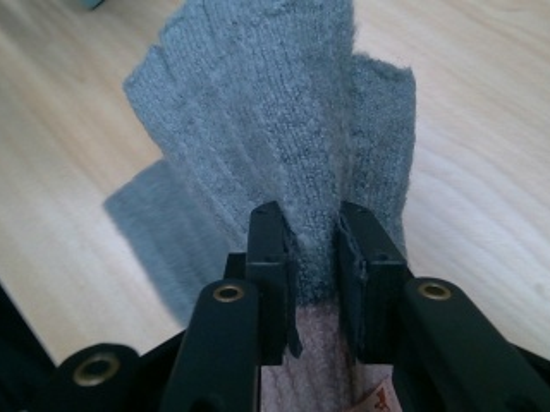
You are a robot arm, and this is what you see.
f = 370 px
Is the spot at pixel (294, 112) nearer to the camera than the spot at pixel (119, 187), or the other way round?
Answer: The spot at pixel (294, 112)
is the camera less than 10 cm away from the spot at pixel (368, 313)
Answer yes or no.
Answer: Yes
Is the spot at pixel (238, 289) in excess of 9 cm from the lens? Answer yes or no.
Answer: No
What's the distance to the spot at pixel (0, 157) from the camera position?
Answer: Approx. 25.9 cm
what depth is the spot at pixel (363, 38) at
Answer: Approx. 24.5 cm
